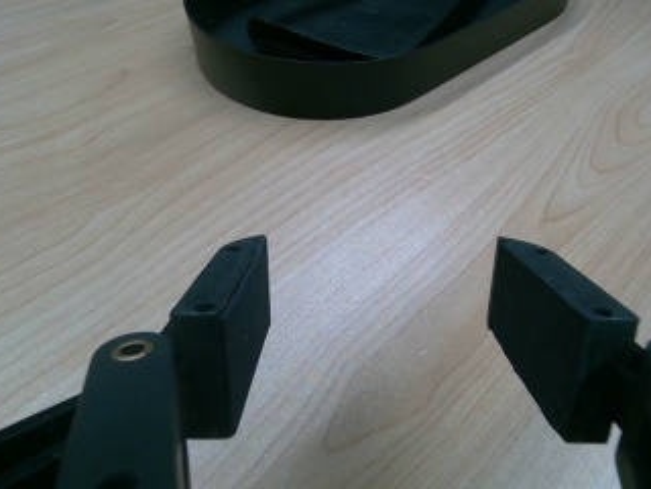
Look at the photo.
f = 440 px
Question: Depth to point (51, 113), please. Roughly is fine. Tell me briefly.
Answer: Somewhere near 227 millimeters.

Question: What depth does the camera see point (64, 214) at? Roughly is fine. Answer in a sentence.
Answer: It's roughly 184 millimeters from the lens.

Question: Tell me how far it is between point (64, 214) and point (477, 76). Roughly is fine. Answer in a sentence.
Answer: It comes to 224 millimeters.

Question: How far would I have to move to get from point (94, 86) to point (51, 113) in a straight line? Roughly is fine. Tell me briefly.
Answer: About 28 millimeters.

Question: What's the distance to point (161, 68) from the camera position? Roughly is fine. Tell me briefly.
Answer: Around 254 millimeters.

